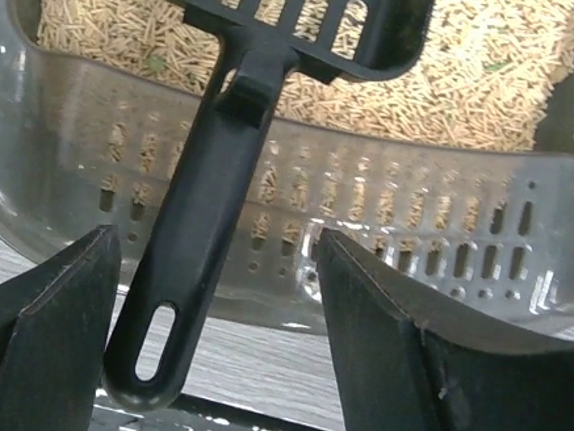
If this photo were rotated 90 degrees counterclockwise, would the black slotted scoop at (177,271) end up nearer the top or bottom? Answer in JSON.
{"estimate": "bottom"}
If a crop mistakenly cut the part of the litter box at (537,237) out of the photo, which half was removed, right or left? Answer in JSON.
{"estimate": "right"}
